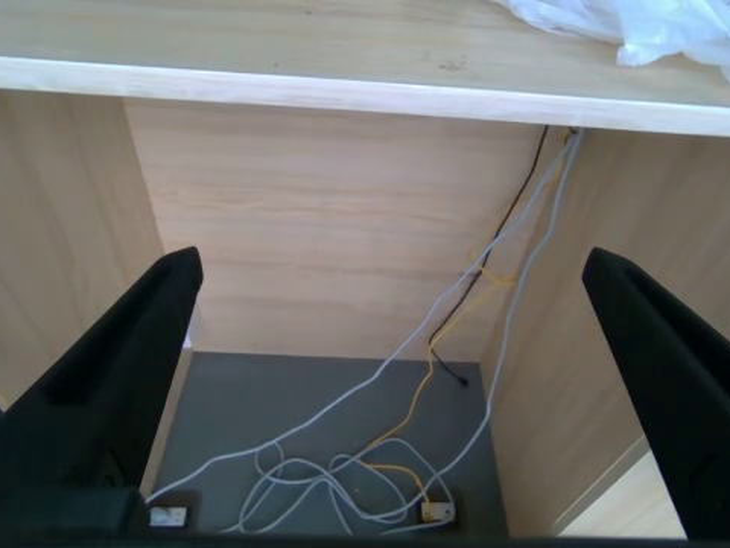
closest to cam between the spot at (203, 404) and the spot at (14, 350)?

The spot at (14, 350).

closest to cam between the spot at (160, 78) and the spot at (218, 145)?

The spot at (160, 78).

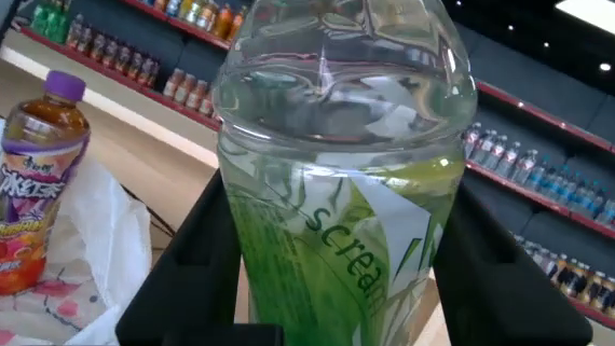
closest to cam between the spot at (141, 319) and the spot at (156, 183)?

The spot at (141, 319).

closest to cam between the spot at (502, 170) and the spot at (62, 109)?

The spot at (62, 109).

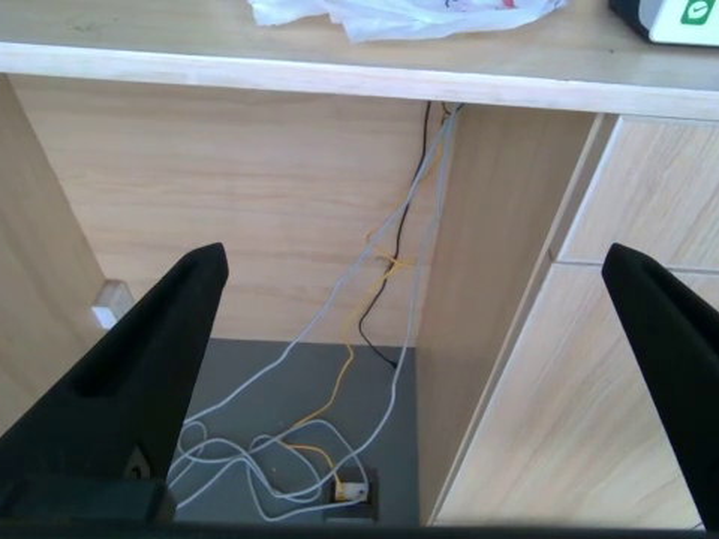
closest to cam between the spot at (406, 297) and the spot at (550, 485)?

The spot at (550, 485).

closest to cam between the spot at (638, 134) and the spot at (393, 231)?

The spot at (638, 134).

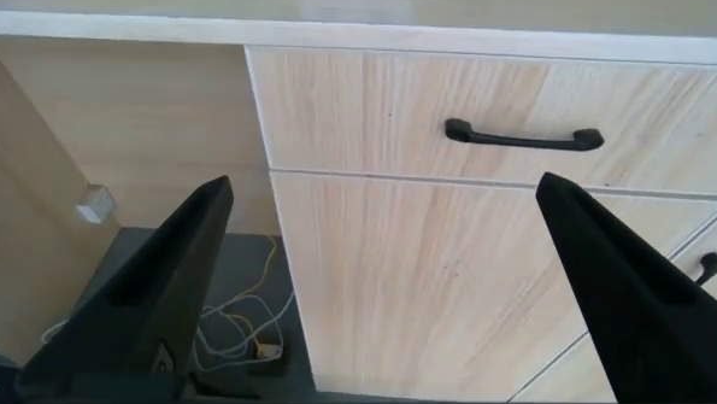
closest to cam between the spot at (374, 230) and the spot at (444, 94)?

The spot at (444, 94).

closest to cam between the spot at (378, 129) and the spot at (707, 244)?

The spot at (378, 129).

